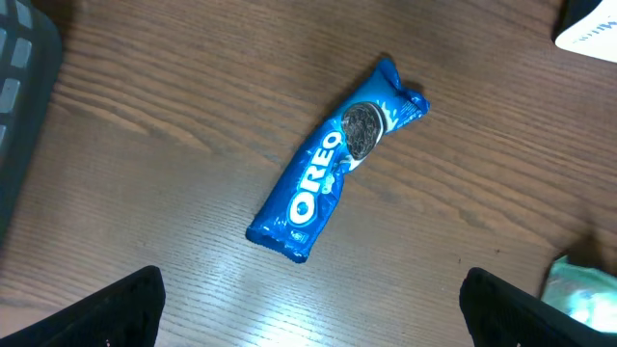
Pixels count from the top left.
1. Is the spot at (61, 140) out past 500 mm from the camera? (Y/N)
N
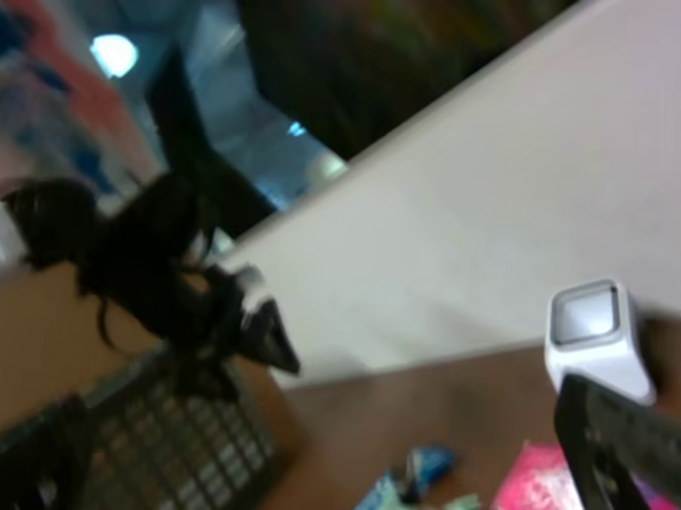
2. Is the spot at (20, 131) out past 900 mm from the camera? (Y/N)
Y
